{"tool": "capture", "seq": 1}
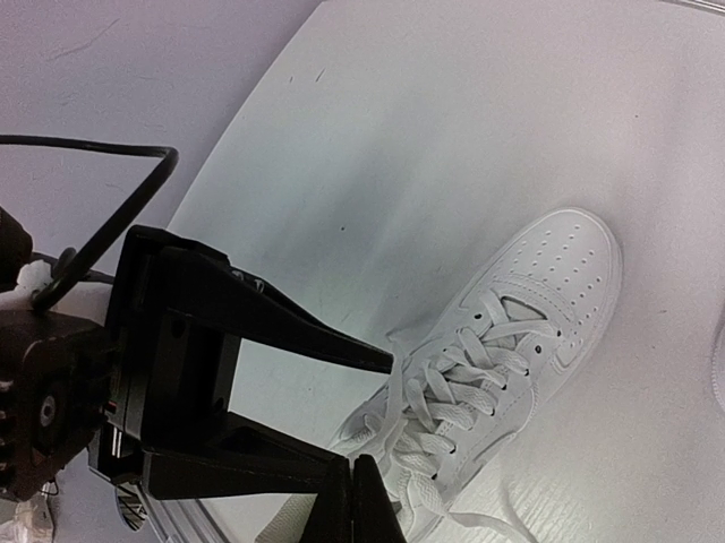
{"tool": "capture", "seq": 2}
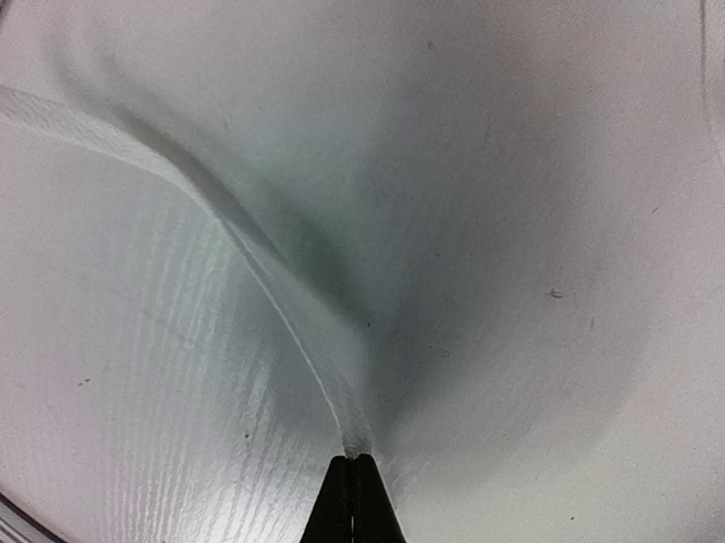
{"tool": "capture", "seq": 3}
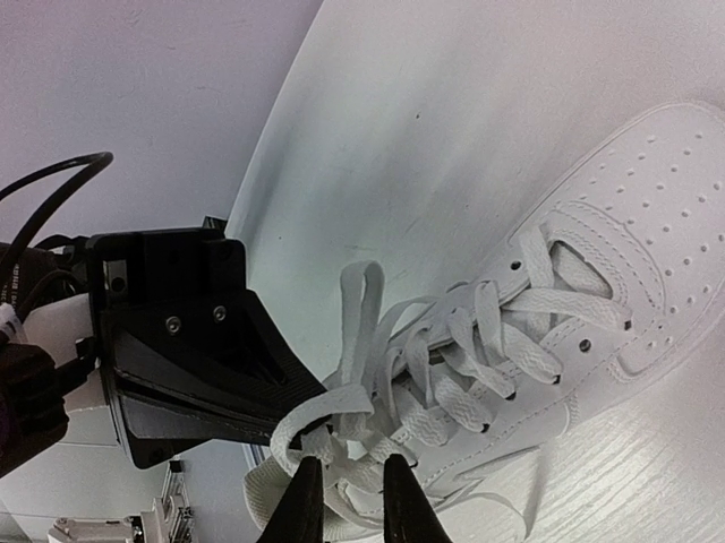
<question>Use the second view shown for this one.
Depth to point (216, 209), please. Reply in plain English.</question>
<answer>The range from the camera to point (216, 209) is 8.5cm.</answer>
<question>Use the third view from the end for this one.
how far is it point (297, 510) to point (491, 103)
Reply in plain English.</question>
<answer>The Euclidean distance from point (297, 510) to point (491, 103) measures 36.0cm.</answer>
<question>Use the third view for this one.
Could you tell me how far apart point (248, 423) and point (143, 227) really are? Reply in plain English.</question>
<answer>Point (248, 423) and point (143, 227) sit about 63.2cm from each other.</answer>
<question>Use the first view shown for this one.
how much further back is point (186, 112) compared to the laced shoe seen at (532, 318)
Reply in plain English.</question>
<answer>The difference in camera distance, point (186, 112) minus the laced shoe seen at (532, 318), is 36.8cm.</answer>
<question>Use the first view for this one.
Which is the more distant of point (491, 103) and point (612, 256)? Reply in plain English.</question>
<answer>Of the two, point (491, 103) and point (612, 256), the farther is point (491, 103).</answer>
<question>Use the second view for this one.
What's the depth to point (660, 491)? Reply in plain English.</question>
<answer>Relative to the camera, point (660, 491) sits at a depth of 10.5cm.</answer>
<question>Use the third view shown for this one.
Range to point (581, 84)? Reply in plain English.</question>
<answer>Measured from the camera, point (581, 84) is 17.2cm away.</answer>
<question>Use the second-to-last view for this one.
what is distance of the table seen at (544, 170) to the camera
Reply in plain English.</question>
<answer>The distance from the camera to the table seen at (544, 170) is 7.9cm.</answer>
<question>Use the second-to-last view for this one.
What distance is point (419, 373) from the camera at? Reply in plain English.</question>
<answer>Point (419, 373) appears at a camera distance of 9.3cm.</answer>
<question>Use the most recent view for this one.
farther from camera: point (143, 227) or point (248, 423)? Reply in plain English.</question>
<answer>Comparing point (248, 423) and point (143, 227), the more distant object is point (143, 227).</answer>
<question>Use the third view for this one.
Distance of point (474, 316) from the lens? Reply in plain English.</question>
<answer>The depth of point (474, 316) is 12.4cm.</answer>
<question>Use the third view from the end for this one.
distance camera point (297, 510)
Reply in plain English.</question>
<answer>Point (297, 510) lies at roughly 19.4cm from the camera.</answer>
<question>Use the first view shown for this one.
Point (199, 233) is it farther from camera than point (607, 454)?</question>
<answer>Yes</answer>
